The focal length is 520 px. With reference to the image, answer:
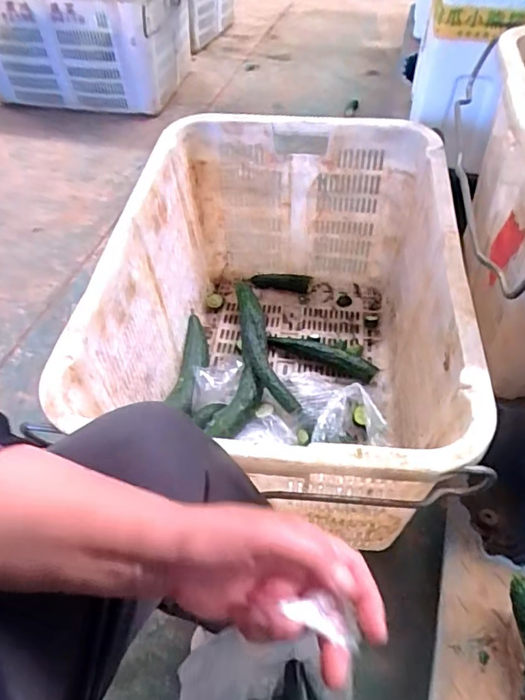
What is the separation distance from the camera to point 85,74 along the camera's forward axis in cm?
142.1

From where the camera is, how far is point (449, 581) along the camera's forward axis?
60.1 centimetres

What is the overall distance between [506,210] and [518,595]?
47.4 cm

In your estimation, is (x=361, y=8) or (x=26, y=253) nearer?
(x=26, y=253)

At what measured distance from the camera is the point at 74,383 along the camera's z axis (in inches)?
23.00

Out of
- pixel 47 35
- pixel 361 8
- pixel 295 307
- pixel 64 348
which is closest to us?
pixel 64 348

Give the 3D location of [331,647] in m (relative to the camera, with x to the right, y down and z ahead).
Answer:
(0.040, 0.171, 0.297)

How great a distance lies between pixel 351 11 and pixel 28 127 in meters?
1.328

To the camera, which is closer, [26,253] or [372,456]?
[372,456]

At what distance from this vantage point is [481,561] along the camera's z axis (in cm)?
61.6

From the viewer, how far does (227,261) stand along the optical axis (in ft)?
3.668

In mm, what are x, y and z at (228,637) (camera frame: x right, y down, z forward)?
(-39, 333, 597)

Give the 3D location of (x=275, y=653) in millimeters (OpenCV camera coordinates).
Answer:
(15, 350, 594)

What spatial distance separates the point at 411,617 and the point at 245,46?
1935mm

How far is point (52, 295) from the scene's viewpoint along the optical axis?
112.2cm

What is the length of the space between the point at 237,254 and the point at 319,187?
0.225m

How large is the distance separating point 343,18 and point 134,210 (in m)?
1.792

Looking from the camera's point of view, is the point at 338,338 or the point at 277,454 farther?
the point at 338,338

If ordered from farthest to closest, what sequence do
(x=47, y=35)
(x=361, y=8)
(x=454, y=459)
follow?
(x=361, y=8)
(x=47, y=35)
(x=454, y=459)

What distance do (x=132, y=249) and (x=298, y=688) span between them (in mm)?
599

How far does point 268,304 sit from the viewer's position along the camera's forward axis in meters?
1.108

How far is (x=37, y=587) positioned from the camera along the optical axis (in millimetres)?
311

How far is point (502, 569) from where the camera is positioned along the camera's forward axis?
0.612 meters
